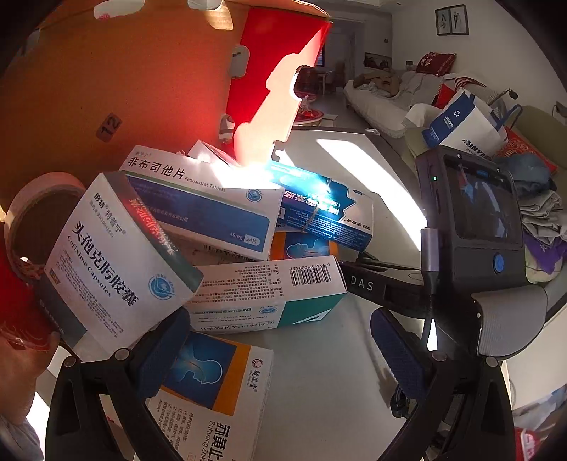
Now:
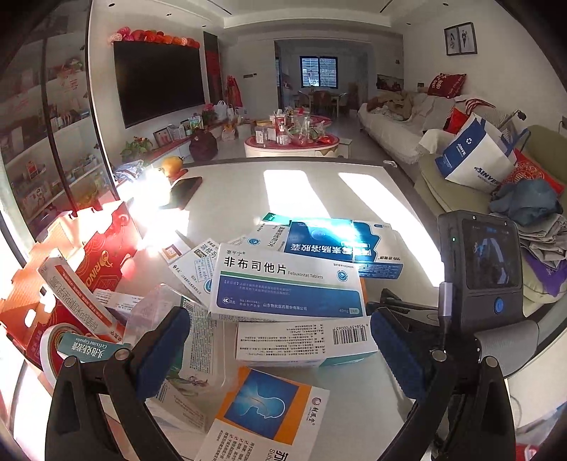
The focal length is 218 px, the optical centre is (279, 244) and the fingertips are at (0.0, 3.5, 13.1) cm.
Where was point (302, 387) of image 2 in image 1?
[240, 347]
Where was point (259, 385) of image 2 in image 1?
[195, 347]
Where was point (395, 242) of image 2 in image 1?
[370, 212]
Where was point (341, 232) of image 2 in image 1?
[312, 184]
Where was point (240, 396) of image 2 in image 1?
[178, 361]
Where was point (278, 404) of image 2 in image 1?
[215, 368]
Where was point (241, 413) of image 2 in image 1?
[178, 379]
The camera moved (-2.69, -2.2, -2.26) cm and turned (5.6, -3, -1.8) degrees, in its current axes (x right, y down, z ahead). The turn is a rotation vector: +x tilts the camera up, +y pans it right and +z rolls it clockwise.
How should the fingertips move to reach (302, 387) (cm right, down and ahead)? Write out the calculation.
Match in image 1: (240, 347)
Lens distortion: too large to triangulate
Depth by eye ≈ 14.7 cm
Right of the camera ≈ 1.8 cm
Down from the camera ≈ 11.5 cm
Offset = (right, down, depth) - fingertips = (1.8, 11.5, 14.7) - (0.0, 3.5, 13.1) = (1.8, 8.0, 1.6) cm
Between the fingers? no
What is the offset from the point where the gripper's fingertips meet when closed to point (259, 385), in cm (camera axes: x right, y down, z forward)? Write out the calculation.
Match in image 1: (195, 347)
Lens distortion: too large to triangulate
Depth by eye ≈ 15.0 cm
Right of the camera ≈ -1.7 cm
Down from the camera ≈ 11.5 cm
Offset = (right, down, depth) - fingertips = (-1.7, 11.5, 15.0) - (0.0, 3.5, 13.1) = (-1.7, 8.0, 1.9) cm
Between the fingers? no
